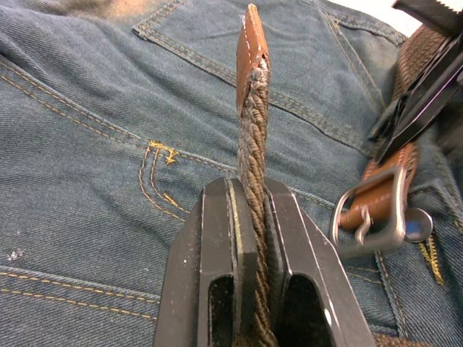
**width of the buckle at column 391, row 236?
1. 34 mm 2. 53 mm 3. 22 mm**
1.

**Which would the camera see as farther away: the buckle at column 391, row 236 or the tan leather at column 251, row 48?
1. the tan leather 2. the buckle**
2.

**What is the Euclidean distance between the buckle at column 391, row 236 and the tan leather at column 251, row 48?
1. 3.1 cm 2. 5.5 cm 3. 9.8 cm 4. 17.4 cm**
3.

